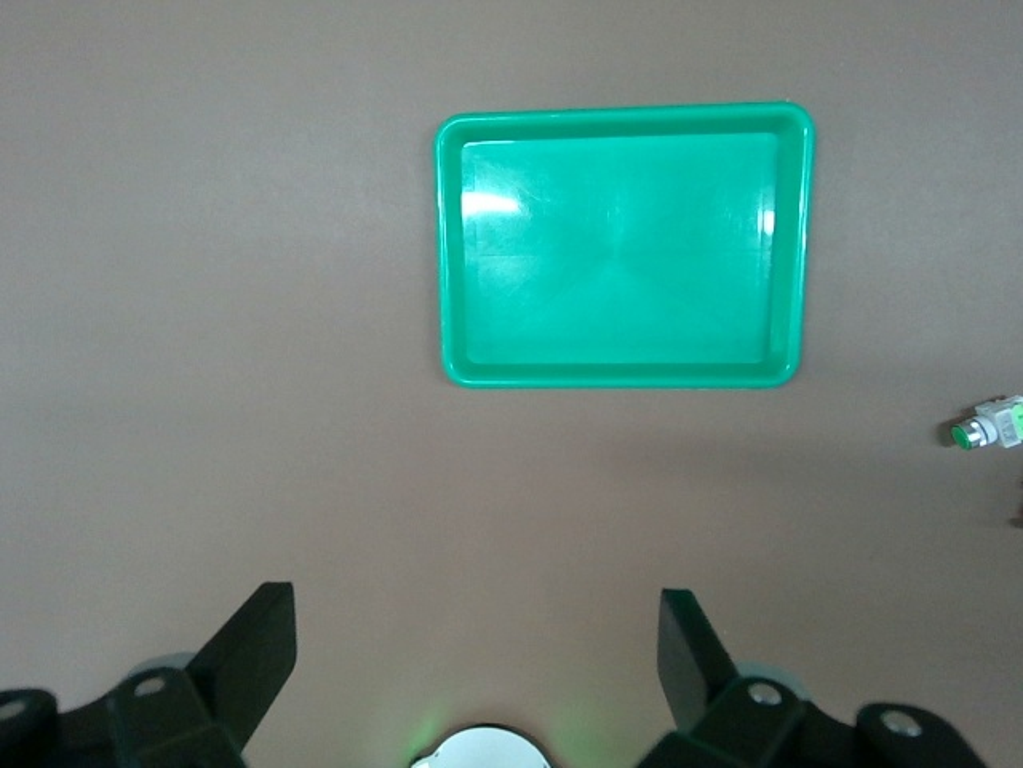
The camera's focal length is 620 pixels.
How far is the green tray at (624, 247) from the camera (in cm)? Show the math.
True span ≈ 33.6 cm
Edge pixels: (438, 244), (804, 244)
Span in pixels = 804 - 438 = 366 px
Depth = focal length * true span / span in pixels = 620 * 33.6 / 366 = 56.9 cm
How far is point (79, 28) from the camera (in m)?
0.592
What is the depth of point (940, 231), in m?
0.566
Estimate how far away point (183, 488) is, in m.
0.683
